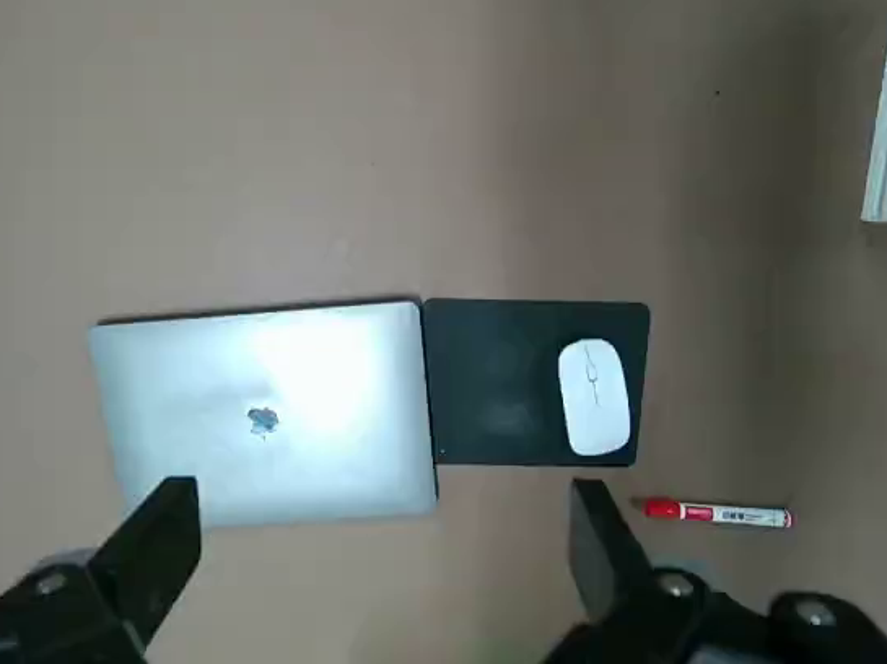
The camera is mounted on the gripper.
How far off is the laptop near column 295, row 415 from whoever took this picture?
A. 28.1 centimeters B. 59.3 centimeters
B. 59.3 centimeters

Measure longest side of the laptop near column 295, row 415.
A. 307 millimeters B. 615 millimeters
A. 307 millimeters

